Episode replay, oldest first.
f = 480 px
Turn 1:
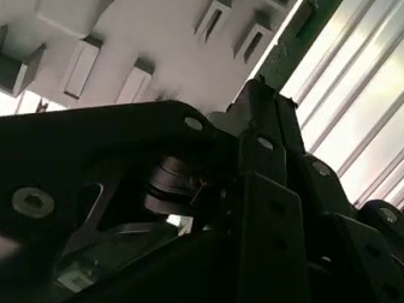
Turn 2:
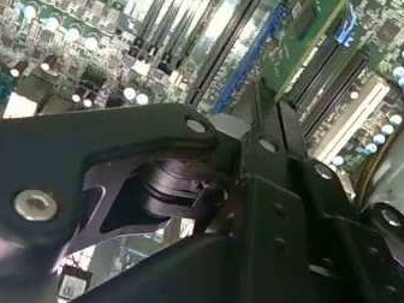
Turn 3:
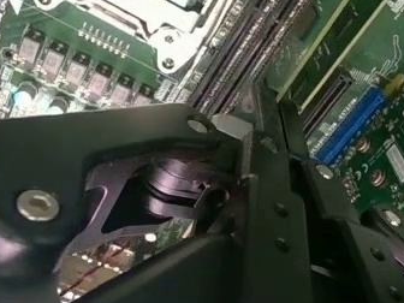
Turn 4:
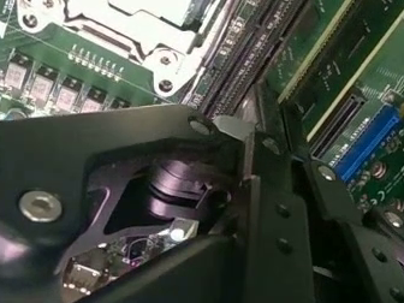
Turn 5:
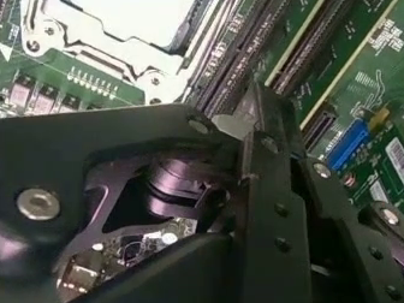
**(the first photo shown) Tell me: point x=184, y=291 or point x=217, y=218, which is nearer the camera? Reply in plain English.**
It's point x=184, y=291.

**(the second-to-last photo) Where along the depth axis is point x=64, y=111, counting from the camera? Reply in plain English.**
The depth is 8.0 inches.

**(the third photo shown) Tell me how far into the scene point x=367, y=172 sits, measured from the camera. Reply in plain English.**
Its depth is about 7.4 inches.

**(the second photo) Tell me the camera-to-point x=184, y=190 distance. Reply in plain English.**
Depth: 4.6 inches.

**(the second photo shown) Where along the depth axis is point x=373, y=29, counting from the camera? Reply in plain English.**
11.6 inches from the camera.

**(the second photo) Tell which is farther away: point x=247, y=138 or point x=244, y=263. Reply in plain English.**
Point x=247, y=138, by depth.

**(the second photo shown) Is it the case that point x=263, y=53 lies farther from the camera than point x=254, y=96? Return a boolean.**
True

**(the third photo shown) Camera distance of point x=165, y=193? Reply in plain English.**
4.5 inches or so.

